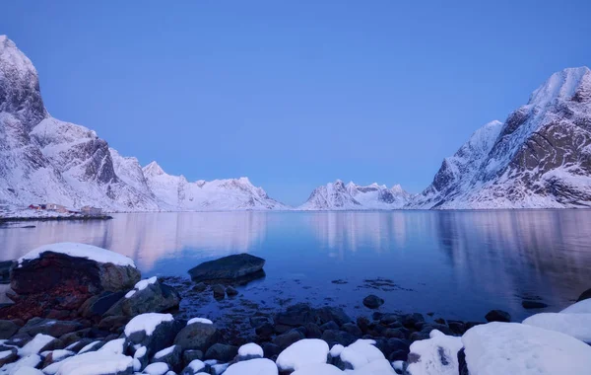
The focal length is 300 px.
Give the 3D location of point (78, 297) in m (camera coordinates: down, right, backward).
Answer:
(6.12, -12.11, -16.92)

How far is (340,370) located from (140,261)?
98.2 feet

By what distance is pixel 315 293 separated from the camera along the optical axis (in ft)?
64.5

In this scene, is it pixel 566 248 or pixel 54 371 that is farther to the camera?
pixel 566 248

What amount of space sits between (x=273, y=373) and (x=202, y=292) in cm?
1387

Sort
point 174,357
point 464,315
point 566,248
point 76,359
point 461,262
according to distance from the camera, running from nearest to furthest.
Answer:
point 76,359, point 174,357, point 464,315, point 461,262, point 566,248

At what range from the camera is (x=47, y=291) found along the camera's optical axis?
58.3 feet

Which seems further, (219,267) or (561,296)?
(219,267)

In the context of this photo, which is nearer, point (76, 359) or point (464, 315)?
point (76, 359)

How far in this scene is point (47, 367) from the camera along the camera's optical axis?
8.62 meters

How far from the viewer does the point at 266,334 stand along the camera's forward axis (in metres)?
13.1

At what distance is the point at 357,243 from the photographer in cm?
4641

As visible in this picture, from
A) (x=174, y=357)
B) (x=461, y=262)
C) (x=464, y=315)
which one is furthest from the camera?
(x=461, y=262)

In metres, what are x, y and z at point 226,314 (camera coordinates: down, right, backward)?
(6.60, -3.62, -15.84)

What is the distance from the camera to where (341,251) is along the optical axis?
127ft

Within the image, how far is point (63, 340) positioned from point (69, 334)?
534 millimetres

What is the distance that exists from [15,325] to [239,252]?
87.5 feet

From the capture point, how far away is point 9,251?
37250 millimetres

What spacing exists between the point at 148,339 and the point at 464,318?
1397 centimetres

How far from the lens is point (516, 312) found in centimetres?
1534

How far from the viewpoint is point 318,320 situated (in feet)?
46.5

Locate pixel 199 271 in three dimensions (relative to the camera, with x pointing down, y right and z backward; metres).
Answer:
(6.72, -7.66, -24.22)

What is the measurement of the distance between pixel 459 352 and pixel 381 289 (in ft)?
47.1
